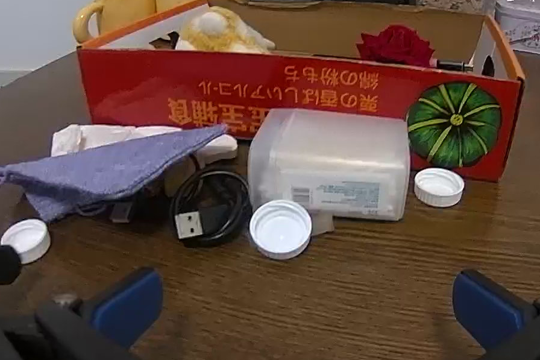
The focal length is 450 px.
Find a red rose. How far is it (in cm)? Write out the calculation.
Pixel: (396, 45)
Edge pixels: (361, 41), (431, 47)
Size in pixels = √((431 - 361)² + (47 - 41)²) = 70 px
Physical size ≈ 5.2 cm
Depth = focal length × physical size / size in pixels = 450 × 5.2 / 70 = 33.4 cm
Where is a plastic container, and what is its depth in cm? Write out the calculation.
Pixel: (329, 162)
Edge pixels: (248, 155), (408, 171)
Size in pixels = √((408 - 248)² + (171 - 155)²) = 161 px
Physical size ≈ 8.3 cm
Depth = focal length × physical size / size in pixels = 450 × 8.3 / 161 = 23.2 cm
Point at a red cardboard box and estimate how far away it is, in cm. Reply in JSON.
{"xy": [460, 116], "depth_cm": 25.7}
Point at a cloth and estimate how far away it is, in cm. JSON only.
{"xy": [58, 184], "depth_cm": 20.8}
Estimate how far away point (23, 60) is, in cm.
104.5
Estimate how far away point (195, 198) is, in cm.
24.6
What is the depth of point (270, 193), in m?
0.238
